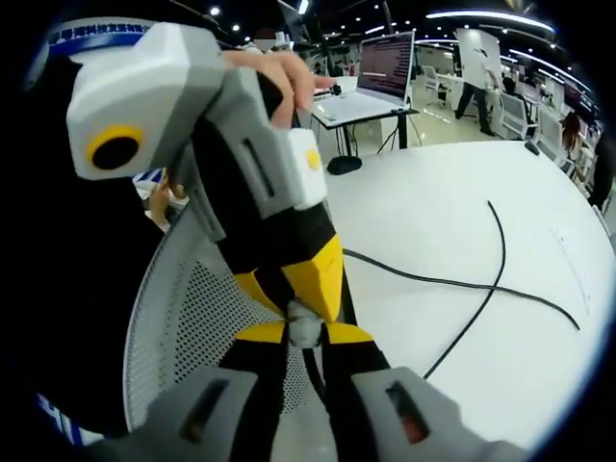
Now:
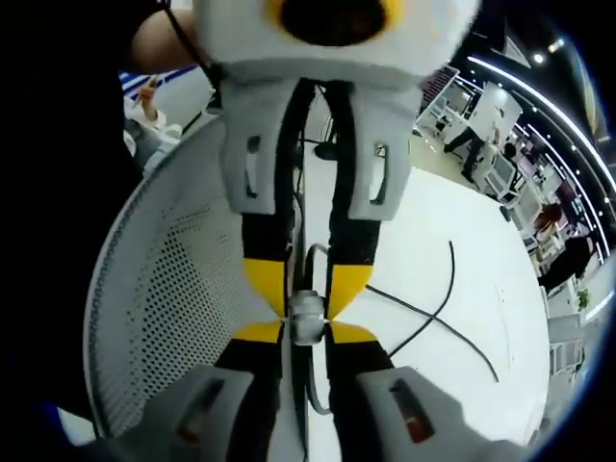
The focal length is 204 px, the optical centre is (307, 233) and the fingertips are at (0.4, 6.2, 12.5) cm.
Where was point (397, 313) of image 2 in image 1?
[457, 296]
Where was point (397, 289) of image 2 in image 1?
[448, 272]
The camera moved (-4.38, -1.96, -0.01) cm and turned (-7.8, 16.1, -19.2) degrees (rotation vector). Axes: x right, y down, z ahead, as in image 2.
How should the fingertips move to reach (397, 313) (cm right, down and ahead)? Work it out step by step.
Same point in image 1: (457, 296)
Lens distortion: too large to triangulate
Depth ≈ 30.7 cm
Right of the camera ≈ 15.5 cm
Down from the camera ≈ 13.7 cm
Offset = (right, down, depth) - fingertips = (15.5, 13.7, 30.7) - (0.4, 6.2, 12.5) = (15.1, 7.5, 18.2) cm
Would the fingertips close on that exact spot? no
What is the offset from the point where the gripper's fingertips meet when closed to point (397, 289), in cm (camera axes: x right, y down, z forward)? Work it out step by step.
Same point in image 1: (448, 272)
Lens distortion: too large to triangulate
Depth ≈ 33.5 cm
Right of the camera ≈ 16.2 cm
Down from the camera ≈ 10.1 cm
Offset = (right, down, depth) - fingertips = (16.2, 10.1, 33.5) - (0.4, 6.2, 12.5) = (15.8, 3.9, 21.0) cm
Would the fingertips close on that exact spot? no
